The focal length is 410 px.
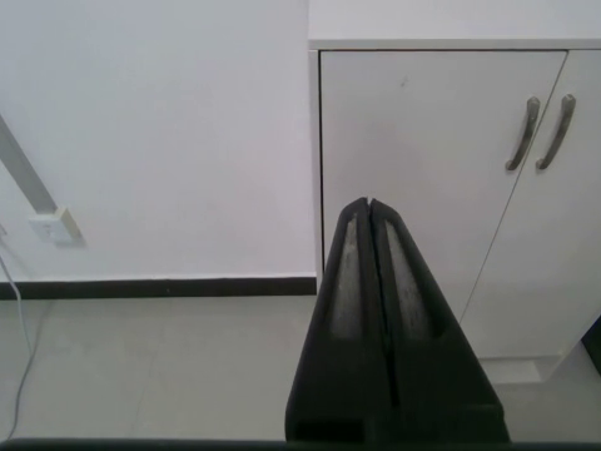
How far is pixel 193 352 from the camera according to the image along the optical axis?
98.0cm

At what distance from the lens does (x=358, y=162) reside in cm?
44.3

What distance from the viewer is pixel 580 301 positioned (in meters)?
0.642

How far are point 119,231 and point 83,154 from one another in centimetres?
20.1

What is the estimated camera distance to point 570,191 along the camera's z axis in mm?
480

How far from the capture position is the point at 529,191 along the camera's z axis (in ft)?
1.579

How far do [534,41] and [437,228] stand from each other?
24.3cm

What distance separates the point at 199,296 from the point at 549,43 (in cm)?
93.9

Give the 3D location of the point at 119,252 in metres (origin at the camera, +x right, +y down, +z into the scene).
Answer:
(-0.414, 0.062, 0.982)

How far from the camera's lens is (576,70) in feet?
1.229

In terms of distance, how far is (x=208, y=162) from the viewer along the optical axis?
2.601 ft

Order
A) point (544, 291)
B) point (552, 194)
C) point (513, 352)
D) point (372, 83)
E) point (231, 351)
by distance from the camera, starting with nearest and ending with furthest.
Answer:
point (372, 83) < point (552, 194) < point (544, 291) < point (513, 352) < point (231, 351)

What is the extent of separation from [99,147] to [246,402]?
0.592 meters

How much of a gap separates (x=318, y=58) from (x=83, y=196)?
679mm

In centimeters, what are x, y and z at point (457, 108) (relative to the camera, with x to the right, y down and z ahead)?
(15.8, -11.8, 40.1)

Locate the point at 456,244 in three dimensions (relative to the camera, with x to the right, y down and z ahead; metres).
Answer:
(0.215, 0.027, 0.549)

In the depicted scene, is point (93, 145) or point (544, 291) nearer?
point (544, 291)

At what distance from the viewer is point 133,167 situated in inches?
31.89

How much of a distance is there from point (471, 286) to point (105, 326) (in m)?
0.867

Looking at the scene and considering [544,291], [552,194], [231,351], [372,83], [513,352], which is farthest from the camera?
[231,351]

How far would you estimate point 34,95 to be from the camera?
2.343ft

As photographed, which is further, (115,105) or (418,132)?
(115,105)

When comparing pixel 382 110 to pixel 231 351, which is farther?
pixel 231 351
